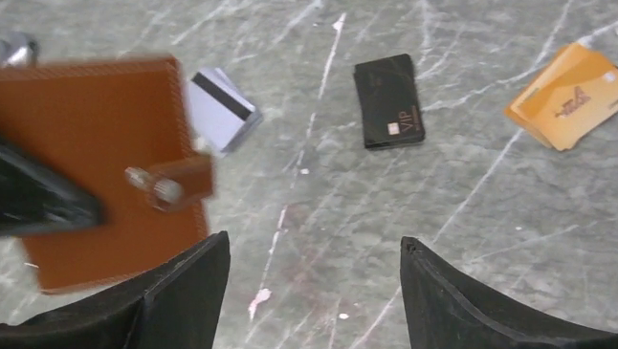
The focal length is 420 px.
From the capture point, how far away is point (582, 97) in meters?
0.354

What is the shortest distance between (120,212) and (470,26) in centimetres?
36.4

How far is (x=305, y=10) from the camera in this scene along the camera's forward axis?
18.14 inches

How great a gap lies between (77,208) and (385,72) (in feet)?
1.015

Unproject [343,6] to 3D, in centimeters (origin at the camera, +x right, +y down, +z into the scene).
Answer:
(3.8, -17.9, 44.9)

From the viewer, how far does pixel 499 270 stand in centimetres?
34.5

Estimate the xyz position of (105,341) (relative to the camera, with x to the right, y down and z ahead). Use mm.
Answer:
(-34, 28, 69)

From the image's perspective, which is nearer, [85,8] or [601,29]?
[601,29]

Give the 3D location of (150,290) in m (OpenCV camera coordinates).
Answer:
(-0.035, 0.026, 0.092)

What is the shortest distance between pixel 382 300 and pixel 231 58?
304mm

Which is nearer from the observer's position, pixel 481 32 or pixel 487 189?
pixel 487 189

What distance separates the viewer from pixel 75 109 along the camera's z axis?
0.555 ft

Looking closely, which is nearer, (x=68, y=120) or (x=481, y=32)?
(x=68, y=120)

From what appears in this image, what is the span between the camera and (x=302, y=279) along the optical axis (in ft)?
1.276

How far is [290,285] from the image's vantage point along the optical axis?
39.1 centimetres

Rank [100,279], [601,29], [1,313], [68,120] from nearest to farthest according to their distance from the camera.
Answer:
[68,120]
[100,279]
[601,29]
[1,313]

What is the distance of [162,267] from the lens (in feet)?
0.362

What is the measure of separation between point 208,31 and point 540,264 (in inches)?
16.59

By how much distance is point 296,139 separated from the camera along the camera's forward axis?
426 mm

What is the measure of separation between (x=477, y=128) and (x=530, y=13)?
0.125 meters

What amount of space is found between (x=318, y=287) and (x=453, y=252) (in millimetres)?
127

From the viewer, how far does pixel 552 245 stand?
339mm

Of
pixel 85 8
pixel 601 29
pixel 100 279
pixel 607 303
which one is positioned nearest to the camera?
pixel 100 279
